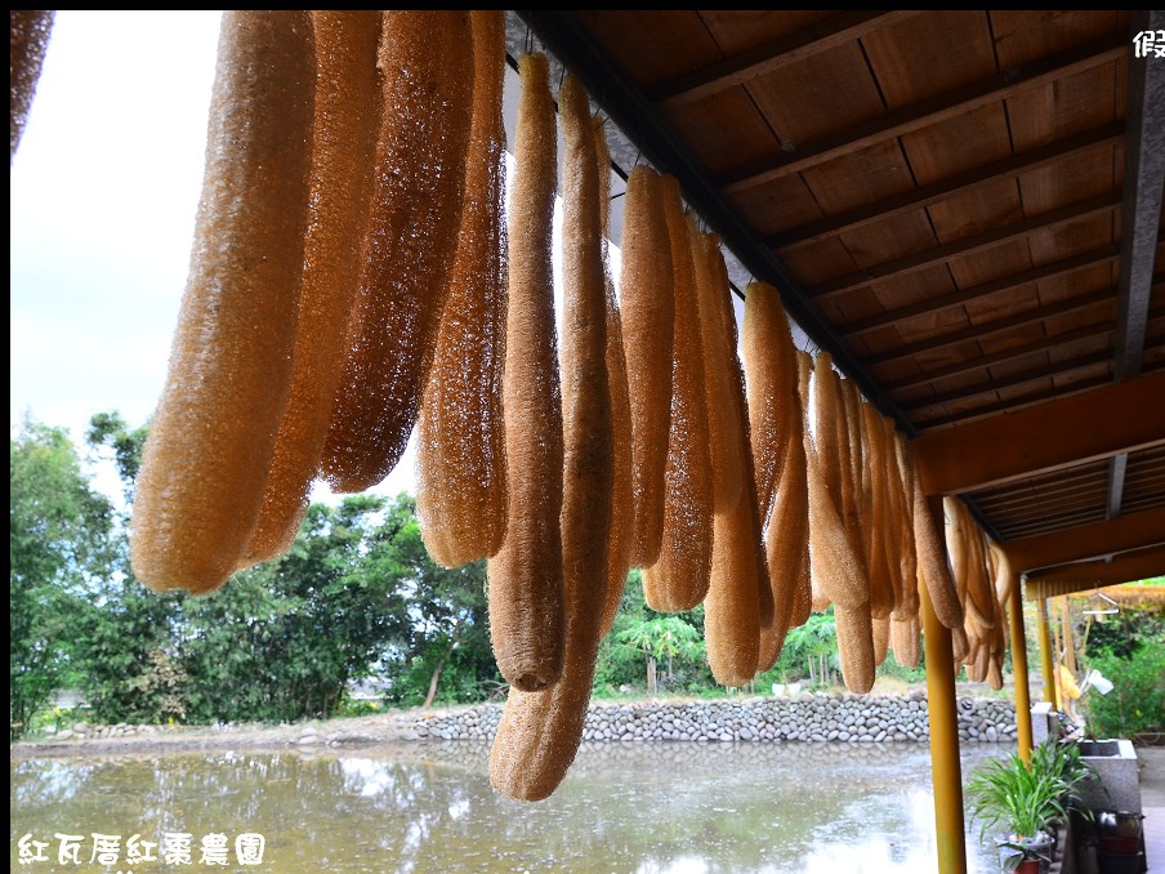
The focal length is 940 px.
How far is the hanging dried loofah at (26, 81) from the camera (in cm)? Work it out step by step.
Opposite edges: (17, 9), (13, 157)
Real size ≈ 9.1 cm
Apparent size = √((17 − 13)² + (157 − 9)²) = 148 px
Depth = focal length × real size ÷ apparent size = 940 × 9.1 ÷ 148 = 57.8 cm
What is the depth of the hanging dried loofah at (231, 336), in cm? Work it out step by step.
Opposite edges: (290, 10), (184, 589)
Real size ≈ 40.4 cm
Apparent size = √((290 − 184)² + (589 − 10)²) = 589 px
Depth = focal length × real size ÷ apparent size = 940 × 40.4 ÷ 589 = 64.5 cm
